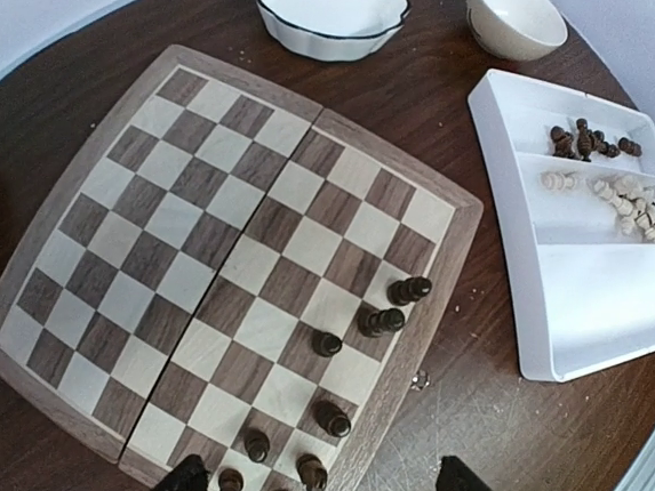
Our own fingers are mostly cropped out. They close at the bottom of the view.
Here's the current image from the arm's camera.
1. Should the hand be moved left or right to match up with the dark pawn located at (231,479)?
left
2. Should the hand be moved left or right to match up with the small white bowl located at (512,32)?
right
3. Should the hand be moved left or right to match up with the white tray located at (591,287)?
right
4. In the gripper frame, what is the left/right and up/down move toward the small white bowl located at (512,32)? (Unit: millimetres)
178 mm right; 182 mm up
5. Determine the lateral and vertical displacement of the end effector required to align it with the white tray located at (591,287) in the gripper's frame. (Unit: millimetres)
256 mm right; 47 mm down
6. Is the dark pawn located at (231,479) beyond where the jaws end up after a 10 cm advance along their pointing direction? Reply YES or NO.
NO
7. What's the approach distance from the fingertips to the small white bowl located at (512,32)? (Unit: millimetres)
around 289 mm
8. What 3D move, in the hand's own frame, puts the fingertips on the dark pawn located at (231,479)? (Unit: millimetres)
54 mm left; 106 mm down; 73 mm forward
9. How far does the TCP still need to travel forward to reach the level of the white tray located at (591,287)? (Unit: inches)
around 8.4 in
